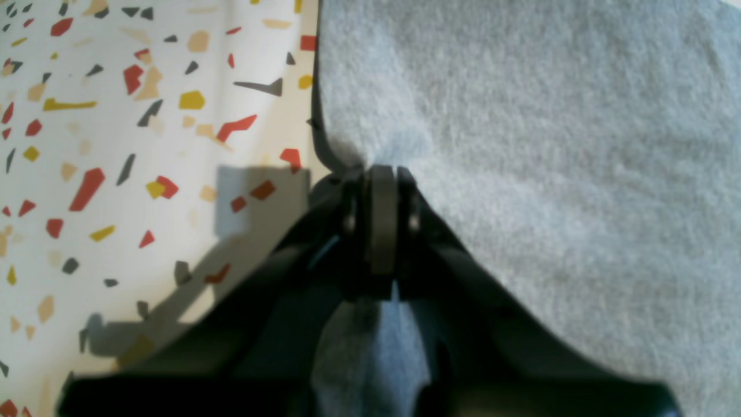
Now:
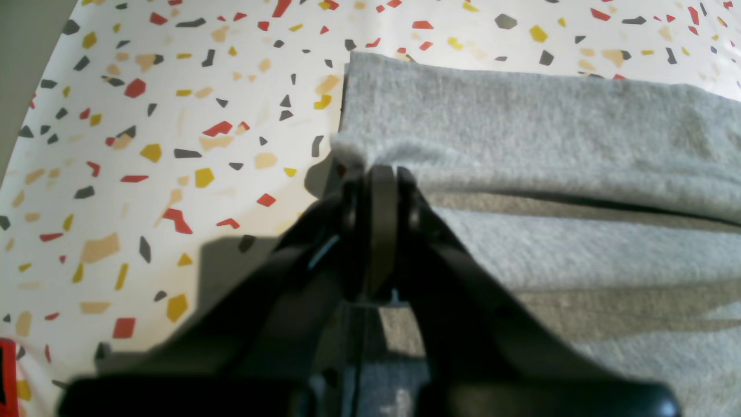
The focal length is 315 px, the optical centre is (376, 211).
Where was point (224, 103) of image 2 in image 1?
out of view
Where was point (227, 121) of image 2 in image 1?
out of view
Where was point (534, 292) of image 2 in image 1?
out of view
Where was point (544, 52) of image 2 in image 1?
hidden
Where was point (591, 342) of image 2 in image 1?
out of view
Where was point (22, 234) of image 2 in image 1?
out of view
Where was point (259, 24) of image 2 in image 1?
[48, 222]
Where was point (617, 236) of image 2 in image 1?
out of view
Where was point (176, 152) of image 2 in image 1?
out of view
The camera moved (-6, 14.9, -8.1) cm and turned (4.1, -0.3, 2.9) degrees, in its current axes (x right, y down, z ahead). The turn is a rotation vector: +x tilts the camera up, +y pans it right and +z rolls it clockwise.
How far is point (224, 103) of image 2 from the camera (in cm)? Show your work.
In image 1: out of view, so can't triangulate
Depth ≈ 19.2 cm
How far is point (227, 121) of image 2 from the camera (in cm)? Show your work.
In image 1: out of view, so can't triangulate
Depth ≈ 18.8 cm
